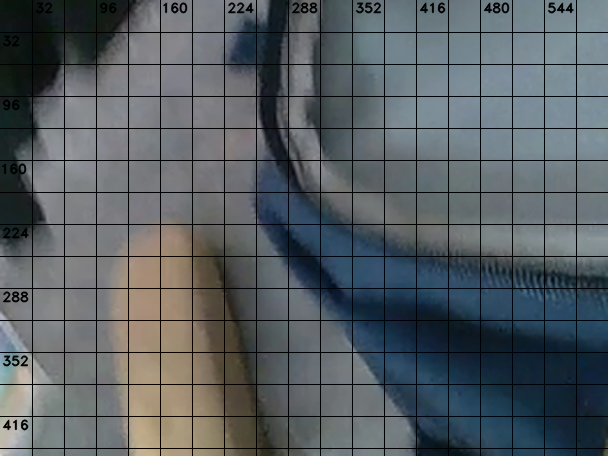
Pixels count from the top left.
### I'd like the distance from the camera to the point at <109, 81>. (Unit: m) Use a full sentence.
In this image, the depth of the point at <109, 81> is roughly 0.569 m.

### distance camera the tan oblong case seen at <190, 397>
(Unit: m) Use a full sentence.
By my estimate, the tan oblong case seen at <190, 397> is 0.408 m from the camera.

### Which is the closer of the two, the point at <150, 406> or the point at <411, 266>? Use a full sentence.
Between the point at <150, 406> and the point at <411, 266>, the lens is nearest to the point at <411, 266>.

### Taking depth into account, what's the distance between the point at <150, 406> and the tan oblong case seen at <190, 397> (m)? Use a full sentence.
Between the point at <150, 406> and the tan oblong case seen at <190, 397>, the distance is 0.024 m.

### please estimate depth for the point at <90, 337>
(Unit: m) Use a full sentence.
The distance from the camera to the point at <90, 337> is 0.526 m.

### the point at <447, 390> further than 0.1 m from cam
yep

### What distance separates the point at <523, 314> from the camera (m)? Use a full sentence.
The distance from the camera to the point at <523, 314> is 0.238 m.

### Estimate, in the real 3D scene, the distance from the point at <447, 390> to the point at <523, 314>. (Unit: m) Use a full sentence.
The point at <523, 314> lies at a distance from the point at <447, 390> of about 0.030 m.

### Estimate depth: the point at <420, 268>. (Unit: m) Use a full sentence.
The camera's distance to the point at <420, 268> comes out to 0.246 m.

